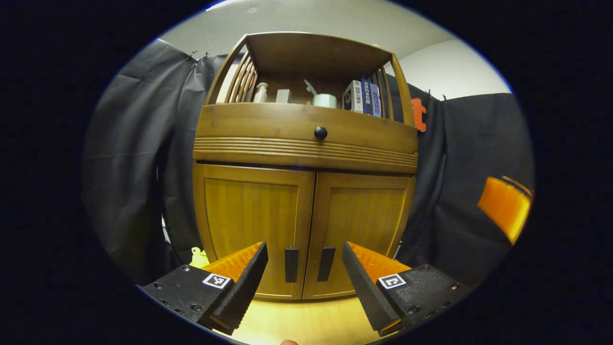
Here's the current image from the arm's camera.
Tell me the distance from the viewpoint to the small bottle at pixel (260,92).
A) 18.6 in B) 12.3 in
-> A
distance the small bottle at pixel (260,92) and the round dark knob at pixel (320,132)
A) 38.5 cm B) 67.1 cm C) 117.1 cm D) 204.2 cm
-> A
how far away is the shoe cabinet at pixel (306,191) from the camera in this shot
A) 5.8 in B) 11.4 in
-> B
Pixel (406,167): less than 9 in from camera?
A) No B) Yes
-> A
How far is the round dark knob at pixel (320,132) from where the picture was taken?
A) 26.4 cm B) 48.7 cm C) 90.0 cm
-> A
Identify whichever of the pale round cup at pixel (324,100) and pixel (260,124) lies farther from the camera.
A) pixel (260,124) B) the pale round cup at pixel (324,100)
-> B
